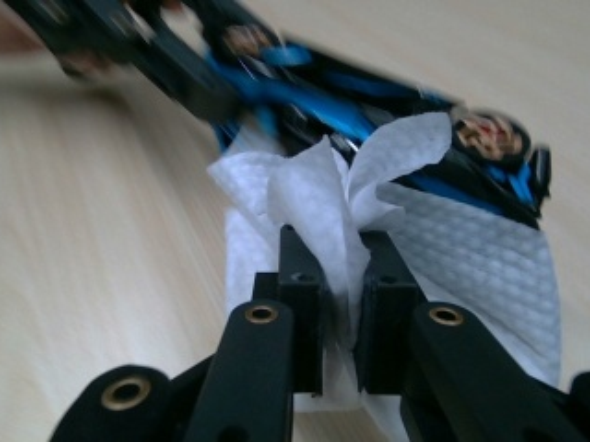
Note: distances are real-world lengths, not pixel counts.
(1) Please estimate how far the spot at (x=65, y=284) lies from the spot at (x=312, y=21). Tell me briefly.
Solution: Best guess: 24.6 centimeters.
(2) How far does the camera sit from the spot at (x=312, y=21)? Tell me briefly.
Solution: Estimated at 29.7 centimeters.
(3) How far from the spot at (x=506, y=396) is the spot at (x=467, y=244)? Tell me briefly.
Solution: Approximately 5.1 centimeters.
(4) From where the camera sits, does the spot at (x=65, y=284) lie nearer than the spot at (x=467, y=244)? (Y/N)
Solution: N.
